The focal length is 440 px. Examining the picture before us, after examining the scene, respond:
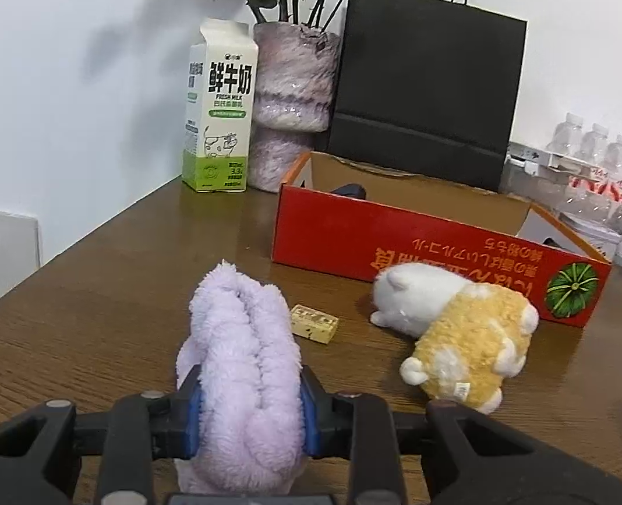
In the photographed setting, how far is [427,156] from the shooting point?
1.911ft

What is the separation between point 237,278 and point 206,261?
0.196 m

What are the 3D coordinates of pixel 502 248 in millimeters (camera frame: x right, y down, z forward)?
(166, -5, 352)

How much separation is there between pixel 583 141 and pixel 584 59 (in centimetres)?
14.7

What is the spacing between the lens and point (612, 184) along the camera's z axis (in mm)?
628

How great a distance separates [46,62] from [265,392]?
0.825m

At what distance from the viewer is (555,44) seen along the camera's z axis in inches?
23.76

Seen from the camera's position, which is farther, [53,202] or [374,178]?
[53,202]

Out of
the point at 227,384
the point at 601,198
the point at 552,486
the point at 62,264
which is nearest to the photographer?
the point at 552,486

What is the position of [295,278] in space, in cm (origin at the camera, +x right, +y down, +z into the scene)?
(-1.3, 2.2, 36.0)

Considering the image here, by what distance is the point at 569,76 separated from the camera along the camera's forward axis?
620mm

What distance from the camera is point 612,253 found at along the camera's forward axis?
585mm

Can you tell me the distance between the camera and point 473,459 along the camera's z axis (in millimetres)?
72

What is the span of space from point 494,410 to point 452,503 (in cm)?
21.1

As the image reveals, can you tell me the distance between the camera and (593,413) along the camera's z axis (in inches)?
9.67

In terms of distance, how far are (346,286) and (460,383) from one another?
16.7cm

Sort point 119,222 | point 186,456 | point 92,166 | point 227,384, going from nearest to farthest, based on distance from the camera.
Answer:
point 186,456
point 227,384
point 119,222
point 92,166

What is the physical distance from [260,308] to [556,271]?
1.026ft

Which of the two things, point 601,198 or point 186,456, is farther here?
point 601,198

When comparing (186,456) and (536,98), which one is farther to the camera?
(536,98)

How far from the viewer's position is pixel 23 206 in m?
0.764

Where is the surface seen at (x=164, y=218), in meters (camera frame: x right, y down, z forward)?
(-0.154, -0.037, 0.442)

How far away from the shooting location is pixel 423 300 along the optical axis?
0.278 metres
